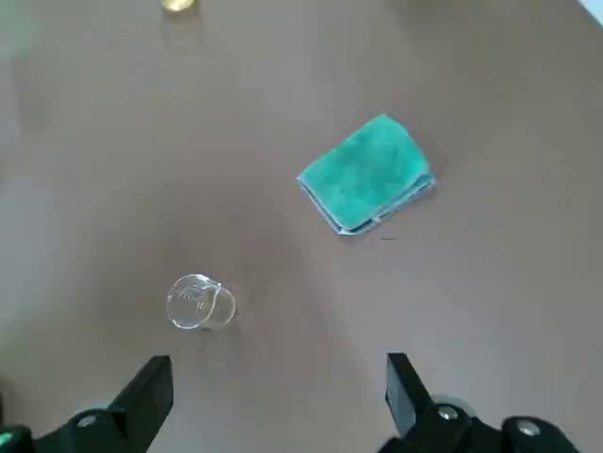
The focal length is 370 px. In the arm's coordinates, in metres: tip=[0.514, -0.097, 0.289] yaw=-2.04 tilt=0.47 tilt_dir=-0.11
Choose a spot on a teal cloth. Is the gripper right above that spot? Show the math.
Teal cloth: pixel (359, 183)
Where the gripper would land: (340, 352)
Gap right in the picture ~ 0.034 m
Gap up in the picture ~ 0.205 m
Picture right, in the arm's axes = (cos(yaw), sin(yaw)) = (cos(-2.04), sin(-2.04)) = (-0.452, -0.892)
Picture up, in the arm's axes = (-sin(yaw), cos(yaw)) = (0.892, -0.452)
Move = gap right * picture right + gap up * picture up = 0.034 * (-0.452, -0.892) + 0.205 * (0.892, -0.452) = (0.167, -0.123) m
Target = tip + move = (0.514, -0.097) + (0.167, -0.123) = (0.681, -0.220) m
Distance to move = sqrt(0.167**2 + (-0.123)**2) = 0.207 m
Lined up (within 0.02 m)? 0.207 >= 0.02, so no
